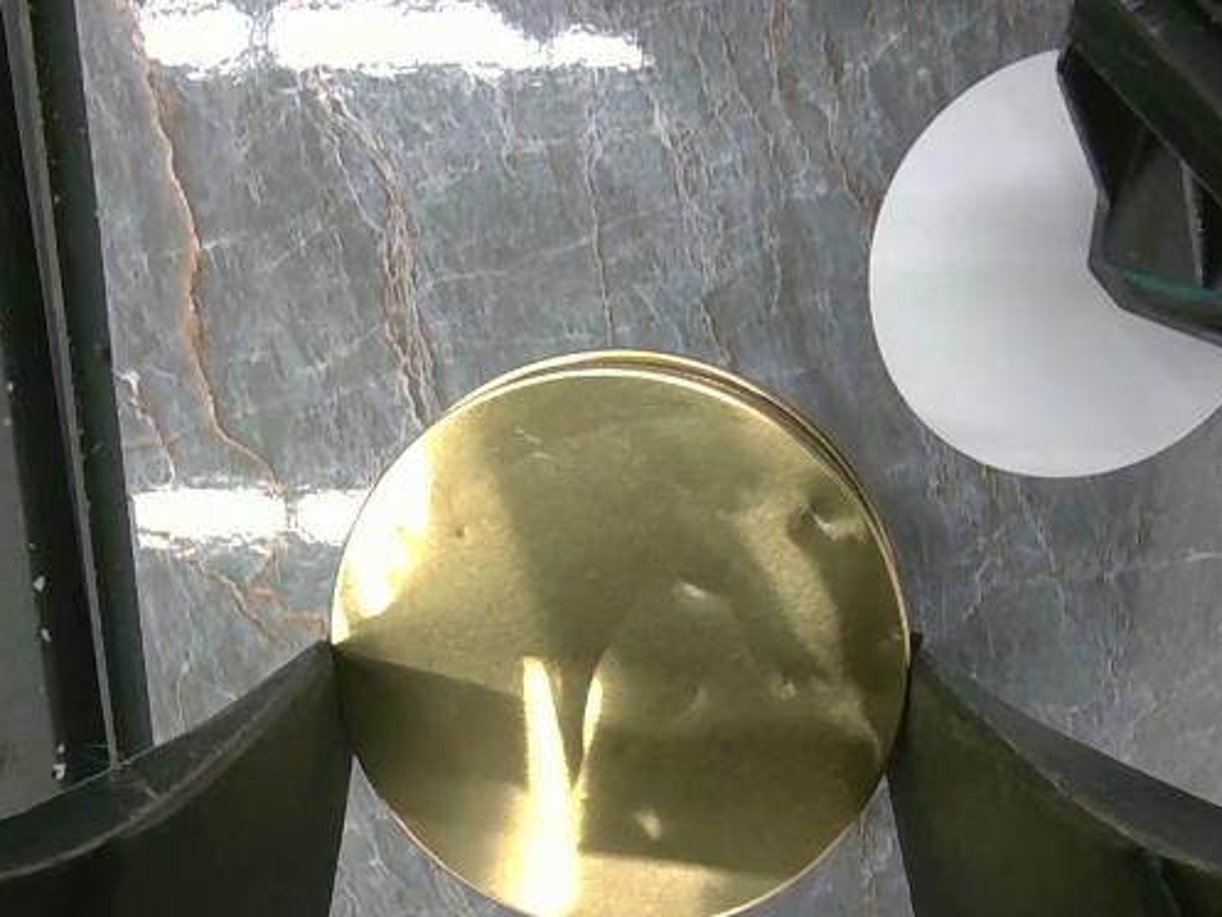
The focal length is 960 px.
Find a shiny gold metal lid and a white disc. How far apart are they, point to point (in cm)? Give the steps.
Shiny gold metal lid: pixel (623, 635), depth ≈ 13.2 cm
White disc: pixel (1011, 352), depth ≈ 19.1 cm
Gap across the image ≈ 9.2 cm
Depth gap = 19.1 - 13.2 = 5.9 cm
Straight-line distance = √(gap across the image² + depth gap²) = √(9.2² + 5.9²) = 10.9 cm
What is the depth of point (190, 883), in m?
0.09
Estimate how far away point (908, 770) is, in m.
0.13
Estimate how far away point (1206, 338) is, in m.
0.15
